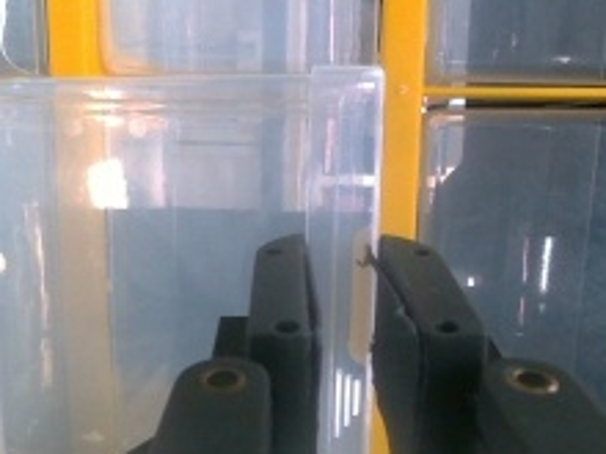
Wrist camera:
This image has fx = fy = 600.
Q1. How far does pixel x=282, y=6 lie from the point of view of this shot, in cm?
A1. 16.9cm

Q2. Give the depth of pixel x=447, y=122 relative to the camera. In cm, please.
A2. 17.2cm

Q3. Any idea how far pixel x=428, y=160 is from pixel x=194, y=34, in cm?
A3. 7.6cm

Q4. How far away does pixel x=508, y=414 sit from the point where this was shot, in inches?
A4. 2.6in

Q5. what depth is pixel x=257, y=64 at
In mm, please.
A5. 171mm

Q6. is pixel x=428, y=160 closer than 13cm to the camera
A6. no

